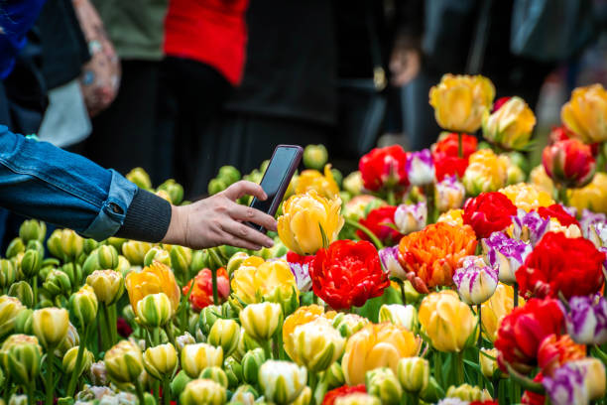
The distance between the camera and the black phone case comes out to 1.63 m.
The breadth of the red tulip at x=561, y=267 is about 0.10 m.
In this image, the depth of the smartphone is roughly 1.64 m.
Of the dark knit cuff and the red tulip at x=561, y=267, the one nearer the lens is the red tulip.
